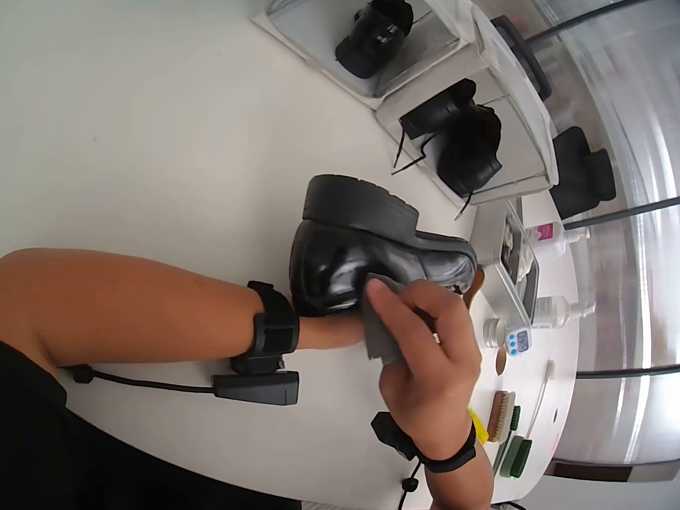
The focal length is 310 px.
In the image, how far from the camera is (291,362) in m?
0.261

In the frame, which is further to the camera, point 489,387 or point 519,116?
point 489,387

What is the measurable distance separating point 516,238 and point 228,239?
53.8 cm

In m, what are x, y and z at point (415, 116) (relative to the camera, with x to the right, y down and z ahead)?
(0.110, -0.194, 0.389)

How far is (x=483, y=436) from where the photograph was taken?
1.489 feet

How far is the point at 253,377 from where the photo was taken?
0.710ft

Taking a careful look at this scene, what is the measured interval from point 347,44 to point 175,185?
1.005ft

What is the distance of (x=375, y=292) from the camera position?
201 mm

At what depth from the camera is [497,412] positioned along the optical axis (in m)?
0.501

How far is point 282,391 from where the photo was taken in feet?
0.730

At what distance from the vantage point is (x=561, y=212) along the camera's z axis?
1.498m

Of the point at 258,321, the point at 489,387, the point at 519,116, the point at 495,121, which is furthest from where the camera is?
the point at 489,387

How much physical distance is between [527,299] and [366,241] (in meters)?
0.512

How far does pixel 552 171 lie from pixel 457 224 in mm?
192

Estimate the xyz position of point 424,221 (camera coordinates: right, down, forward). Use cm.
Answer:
(12.7, -5.0, 44.0)

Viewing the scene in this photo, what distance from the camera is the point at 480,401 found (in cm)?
51.5

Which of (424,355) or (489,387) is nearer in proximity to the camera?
(424,355)

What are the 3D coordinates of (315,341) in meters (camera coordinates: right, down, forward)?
(-0.018, 0.068, 0.233)

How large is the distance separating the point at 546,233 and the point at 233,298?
72.9 cm

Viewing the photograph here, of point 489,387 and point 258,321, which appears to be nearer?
point 258,321

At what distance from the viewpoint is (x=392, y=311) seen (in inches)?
7.46

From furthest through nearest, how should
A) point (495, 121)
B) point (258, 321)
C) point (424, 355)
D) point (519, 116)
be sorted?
point (495, 121) → point (519, 116) → point (258, 321) → point (424, 355)

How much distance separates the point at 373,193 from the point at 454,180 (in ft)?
1.004
